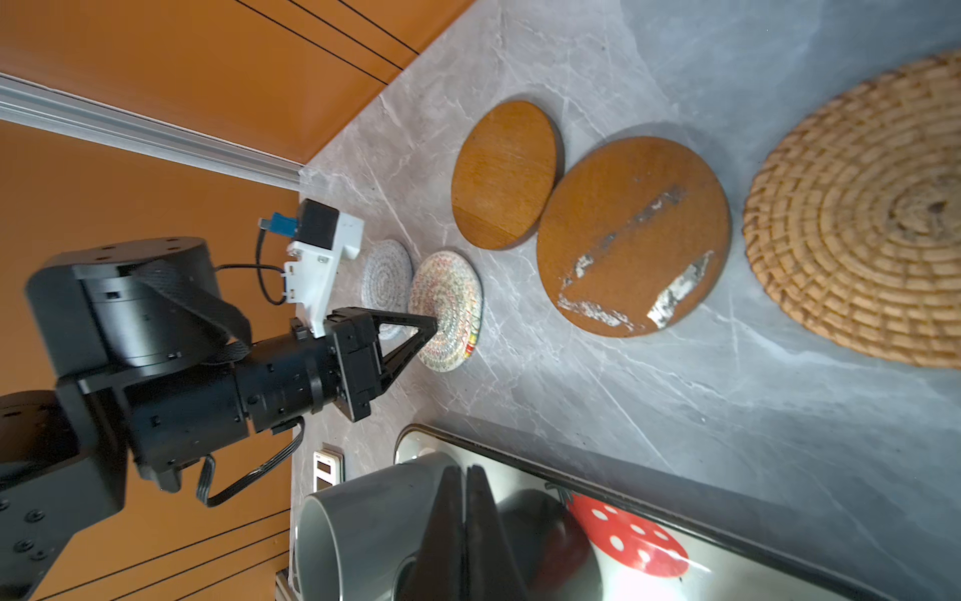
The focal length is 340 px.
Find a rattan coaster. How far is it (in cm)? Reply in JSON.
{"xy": [858, 209], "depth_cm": 13.5}
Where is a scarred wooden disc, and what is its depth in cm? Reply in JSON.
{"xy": [634, 234], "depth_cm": 19.1}
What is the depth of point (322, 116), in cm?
53.7
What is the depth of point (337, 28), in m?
0.378
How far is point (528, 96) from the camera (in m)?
0.267
